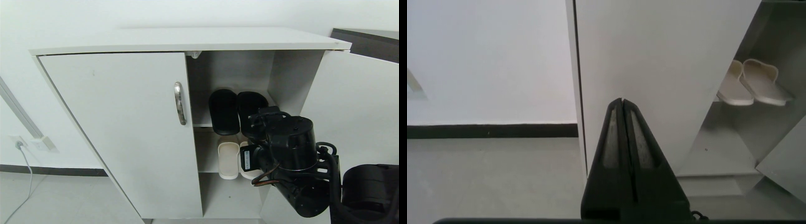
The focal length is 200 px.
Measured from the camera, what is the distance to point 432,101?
0.619 m

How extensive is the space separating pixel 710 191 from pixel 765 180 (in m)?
0.202

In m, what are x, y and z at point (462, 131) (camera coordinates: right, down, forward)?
(-0.482, 0.058, 0.692)

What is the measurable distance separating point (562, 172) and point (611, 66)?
451 millimetres

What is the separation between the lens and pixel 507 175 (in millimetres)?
615

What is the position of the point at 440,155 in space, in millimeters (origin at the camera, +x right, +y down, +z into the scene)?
(-534, 134, 661)

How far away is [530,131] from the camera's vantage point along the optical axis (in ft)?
2.293

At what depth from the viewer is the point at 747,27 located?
25.0 centimetres

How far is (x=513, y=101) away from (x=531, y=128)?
0.112 metres

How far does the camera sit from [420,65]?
54.0 cm

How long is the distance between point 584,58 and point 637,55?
2.75 inches

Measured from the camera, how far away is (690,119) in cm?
35.6

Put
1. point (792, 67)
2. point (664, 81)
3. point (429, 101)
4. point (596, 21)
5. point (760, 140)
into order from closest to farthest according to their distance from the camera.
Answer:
point (596, 21)
point (664, 81)
point (792, 67)
point (760, 140)
point (429, 101)

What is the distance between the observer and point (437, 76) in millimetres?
561

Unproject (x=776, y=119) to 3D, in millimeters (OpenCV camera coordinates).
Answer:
(380, 12, 456)

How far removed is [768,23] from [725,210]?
48.8 centimetres

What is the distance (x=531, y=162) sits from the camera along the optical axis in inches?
25.51

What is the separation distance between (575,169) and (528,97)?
260 millimetres

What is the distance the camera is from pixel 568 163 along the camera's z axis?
2.134 feet

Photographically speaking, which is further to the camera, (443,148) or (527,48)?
(443,148)

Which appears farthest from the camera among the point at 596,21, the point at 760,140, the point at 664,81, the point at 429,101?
the point at 429,101

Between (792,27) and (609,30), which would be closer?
(609,30)

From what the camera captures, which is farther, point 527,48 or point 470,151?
point 470,151
